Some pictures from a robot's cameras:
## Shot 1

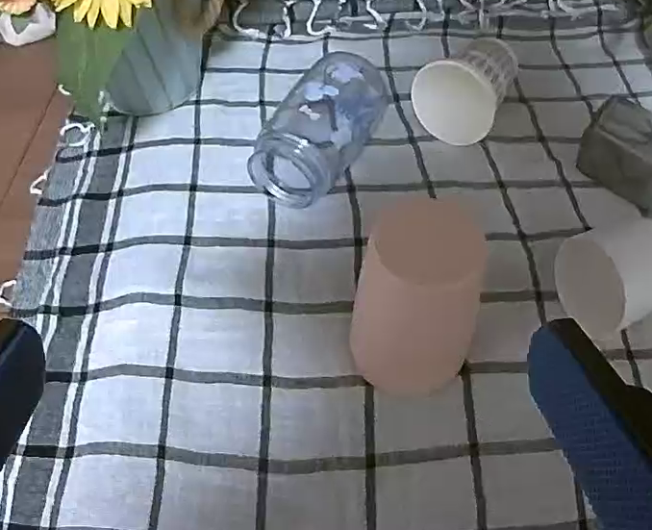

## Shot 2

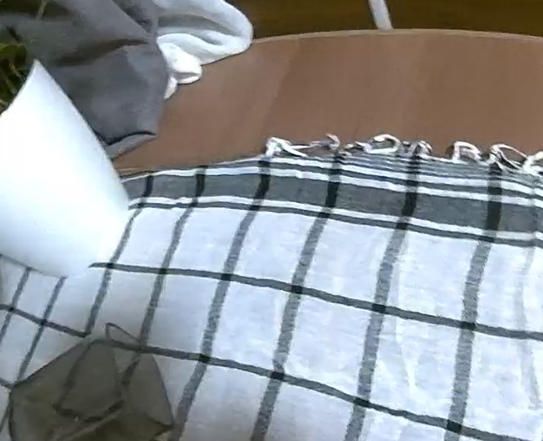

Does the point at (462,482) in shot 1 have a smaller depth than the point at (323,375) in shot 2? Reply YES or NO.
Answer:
NO
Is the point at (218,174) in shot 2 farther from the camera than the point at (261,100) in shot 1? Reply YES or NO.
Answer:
NO
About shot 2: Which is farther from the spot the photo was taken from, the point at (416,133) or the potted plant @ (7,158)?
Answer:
the point at (416,133)
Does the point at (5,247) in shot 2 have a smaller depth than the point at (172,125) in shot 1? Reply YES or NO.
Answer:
YES
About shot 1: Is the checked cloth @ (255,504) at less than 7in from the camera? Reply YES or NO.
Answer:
NO
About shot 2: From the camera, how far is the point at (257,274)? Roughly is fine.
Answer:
about 13in
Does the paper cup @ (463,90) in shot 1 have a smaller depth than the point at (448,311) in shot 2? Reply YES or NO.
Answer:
NO
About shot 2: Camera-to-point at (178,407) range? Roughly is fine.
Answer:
about 11in
